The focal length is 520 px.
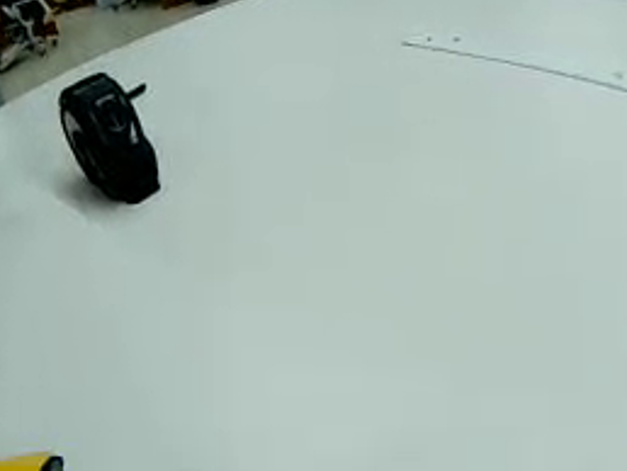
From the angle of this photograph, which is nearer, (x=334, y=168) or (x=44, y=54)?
(x=334, y=168)

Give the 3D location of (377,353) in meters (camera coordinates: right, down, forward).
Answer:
(0.030, 0.056, 0.236)

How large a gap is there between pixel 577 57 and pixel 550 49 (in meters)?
0.04

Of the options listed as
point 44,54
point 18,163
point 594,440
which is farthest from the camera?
point 44,54

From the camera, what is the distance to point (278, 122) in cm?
44.3

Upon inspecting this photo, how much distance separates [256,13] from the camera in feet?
2.63

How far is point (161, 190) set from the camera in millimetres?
378

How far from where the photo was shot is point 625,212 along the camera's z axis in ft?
0.96

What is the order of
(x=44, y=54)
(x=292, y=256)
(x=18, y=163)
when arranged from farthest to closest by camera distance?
(x=44, y=54)
(x=18, y=163)
(x=292, y=256)

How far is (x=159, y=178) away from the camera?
0.39m

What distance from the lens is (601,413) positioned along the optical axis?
0.19m

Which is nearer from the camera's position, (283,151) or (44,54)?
(283,151)

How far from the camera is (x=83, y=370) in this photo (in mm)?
247

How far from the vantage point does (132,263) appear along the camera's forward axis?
0.31 meters

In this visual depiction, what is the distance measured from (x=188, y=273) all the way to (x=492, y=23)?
1.837 ft

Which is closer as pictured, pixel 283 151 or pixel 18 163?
pixel 283 151

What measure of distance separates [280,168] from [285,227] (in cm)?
7.1

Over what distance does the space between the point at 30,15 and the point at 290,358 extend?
16.304 feet

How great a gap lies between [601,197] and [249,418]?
26.2 centimetres

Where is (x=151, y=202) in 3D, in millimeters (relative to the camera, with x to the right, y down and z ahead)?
(-119, -24, 366)

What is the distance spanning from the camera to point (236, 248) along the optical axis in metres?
0.31

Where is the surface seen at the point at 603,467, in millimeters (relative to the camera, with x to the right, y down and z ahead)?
(116, 96, 169)

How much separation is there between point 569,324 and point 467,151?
0.578 feet
